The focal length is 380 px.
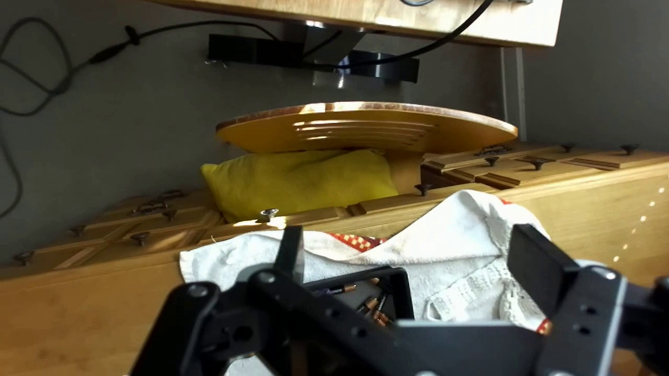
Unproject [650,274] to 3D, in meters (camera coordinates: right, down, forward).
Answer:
(0.510, 0.137, 0.623)

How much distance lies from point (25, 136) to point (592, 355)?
1551 millimetres

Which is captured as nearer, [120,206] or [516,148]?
[516,148]

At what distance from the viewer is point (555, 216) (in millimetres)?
587

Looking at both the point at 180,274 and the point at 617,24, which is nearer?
the point at 180,274

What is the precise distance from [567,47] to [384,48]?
1.711 ft

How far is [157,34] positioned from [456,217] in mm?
1100

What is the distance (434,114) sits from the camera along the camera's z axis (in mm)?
490

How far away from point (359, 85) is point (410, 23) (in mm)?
769

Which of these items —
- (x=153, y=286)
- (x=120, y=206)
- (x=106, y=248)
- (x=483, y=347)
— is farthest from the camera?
(x=120, y=206)

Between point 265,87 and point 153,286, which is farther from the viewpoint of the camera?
point 265,87

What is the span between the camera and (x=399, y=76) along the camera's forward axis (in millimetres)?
1218

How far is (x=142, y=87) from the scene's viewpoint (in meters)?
1.218

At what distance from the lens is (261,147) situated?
67.1cm

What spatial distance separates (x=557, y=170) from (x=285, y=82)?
2.849ft

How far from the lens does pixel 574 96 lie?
1030 millimetres

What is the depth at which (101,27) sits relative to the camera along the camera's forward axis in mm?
1177

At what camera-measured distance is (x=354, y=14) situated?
52.3 centimetres

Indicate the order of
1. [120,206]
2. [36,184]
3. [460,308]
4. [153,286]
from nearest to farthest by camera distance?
[153,286] → [460,308] → [120,206] → [36,184]

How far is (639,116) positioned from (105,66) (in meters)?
1.445

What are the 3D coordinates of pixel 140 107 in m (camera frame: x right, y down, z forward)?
(-0.624, -0.265, 1.228)

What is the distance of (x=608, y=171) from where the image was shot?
596 millimetres

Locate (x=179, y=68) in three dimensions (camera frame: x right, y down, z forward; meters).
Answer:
(-0.497, -0.389, 1.217)
